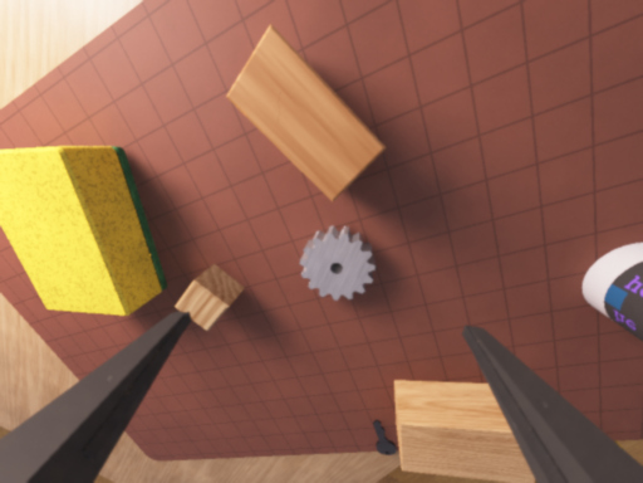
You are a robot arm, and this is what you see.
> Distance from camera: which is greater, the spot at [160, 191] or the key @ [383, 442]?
The key @ [383, 442] sits farther back.
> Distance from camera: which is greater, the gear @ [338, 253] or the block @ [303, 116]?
The gear sits farther back.
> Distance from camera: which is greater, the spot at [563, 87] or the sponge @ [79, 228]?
The sponge @ [79, 228] sits farther back.
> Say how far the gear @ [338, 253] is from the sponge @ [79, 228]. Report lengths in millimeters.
About 163 millimeters.
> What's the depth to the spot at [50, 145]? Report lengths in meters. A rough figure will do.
Somewhere near 0.18 meters.
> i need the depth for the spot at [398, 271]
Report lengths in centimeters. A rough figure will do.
It's 17 centimeters away.
